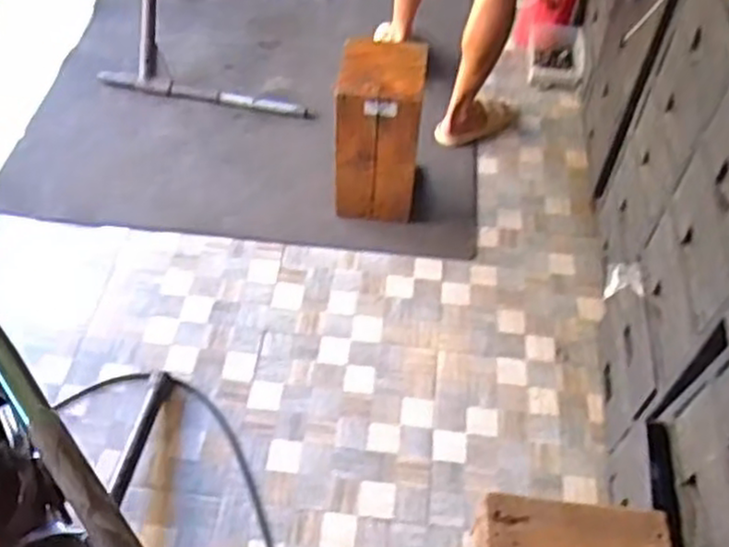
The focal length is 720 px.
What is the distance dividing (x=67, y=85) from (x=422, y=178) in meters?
1.036

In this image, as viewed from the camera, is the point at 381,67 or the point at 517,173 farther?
the point at 517,173

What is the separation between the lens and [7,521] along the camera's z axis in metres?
0.517

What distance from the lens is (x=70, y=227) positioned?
1.787 metres

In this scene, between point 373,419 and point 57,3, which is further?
point 57,3

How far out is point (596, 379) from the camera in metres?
1.570

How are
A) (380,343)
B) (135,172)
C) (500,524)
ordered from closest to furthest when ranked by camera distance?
(500,524) → (380,343) → (135,172)

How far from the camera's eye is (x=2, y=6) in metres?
2.055

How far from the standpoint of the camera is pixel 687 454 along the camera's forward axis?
1.119 m

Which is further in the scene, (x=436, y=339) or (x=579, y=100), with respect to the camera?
(x=579, y=100)

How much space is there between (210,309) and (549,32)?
131.8 cm

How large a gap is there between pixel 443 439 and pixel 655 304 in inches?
19.35

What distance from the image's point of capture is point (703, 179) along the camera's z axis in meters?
1.163

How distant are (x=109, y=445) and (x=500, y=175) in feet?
3.962

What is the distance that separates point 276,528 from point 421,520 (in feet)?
0.900

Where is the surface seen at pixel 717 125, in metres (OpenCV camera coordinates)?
(0.554, -0.233, 1.130)

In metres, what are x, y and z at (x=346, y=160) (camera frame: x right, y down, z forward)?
(-0.042, -0.264, 1.677)

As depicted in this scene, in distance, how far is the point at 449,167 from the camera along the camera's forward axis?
1967mm

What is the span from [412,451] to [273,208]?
28.15 inches

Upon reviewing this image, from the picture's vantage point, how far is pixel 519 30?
2257 mm

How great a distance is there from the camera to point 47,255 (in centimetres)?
171.6

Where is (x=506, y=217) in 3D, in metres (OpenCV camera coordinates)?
(0.368, -0.145, 1.869)

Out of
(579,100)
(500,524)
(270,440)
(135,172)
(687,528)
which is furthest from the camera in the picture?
(579,100)
